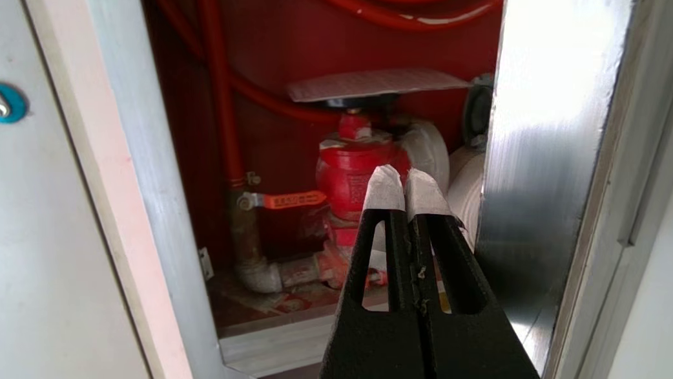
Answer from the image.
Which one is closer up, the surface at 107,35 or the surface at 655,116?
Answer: the surface at 107,35
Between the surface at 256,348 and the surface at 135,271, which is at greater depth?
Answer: That's the surface at 135,271.
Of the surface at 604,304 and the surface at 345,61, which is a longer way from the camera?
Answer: That would be the surface at 604,304.
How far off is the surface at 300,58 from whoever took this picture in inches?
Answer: 22.3 inches from the camera.
